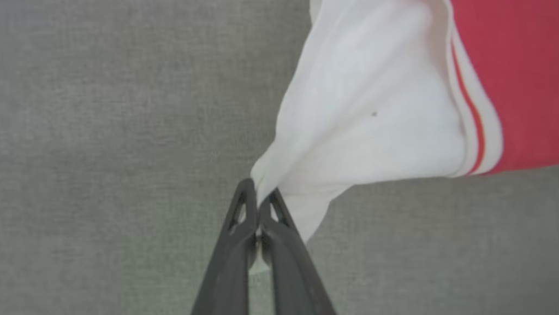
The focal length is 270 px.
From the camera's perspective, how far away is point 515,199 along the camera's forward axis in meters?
0.173

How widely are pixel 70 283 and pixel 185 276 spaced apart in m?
0.071

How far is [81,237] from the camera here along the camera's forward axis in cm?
14.9

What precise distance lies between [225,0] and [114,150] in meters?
0.109

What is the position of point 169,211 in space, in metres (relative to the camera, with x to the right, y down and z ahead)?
(-0.063, 0.031, 0.152)

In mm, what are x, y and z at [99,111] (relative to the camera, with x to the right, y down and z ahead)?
(-104, -26, 145)

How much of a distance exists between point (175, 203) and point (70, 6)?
5.27 inches

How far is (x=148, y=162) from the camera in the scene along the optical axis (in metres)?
0.148

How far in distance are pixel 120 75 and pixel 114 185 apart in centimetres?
6.4

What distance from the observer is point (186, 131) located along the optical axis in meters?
0.150

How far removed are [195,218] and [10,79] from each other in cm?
13.9

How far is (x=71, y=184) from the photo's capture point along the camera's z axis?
14.6cm

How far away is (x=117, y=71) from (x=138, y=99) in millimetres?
21

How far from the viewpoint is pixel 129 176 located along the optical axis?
0.148 meters

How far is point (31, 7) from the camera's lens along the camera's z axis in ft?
0.466

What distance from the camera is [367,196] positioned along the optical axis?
163mm

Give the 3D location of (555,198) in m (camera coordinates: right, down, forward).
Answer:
(0.176, 0.026, 0.175)

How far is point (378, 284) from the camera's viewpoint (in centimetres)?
17.2
